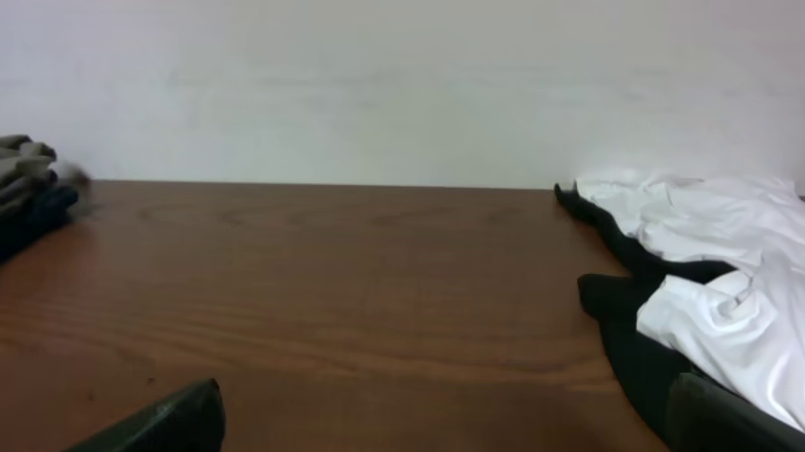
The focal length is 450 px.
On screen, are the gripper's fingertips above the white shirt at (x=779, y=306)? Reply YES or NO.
NO
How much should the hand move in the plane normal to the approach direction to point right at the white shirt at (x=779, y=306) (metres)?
0.242 to the right; 0.100 down
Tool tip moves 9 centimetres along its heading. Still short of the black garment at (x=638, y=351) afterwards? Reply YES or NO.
YES
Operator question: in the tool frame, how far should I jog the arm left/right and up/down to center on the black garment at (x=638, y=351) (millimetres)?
147 to the right; 139 down
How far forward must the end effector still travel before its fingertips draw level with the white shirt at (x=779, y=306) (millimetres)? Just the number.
204
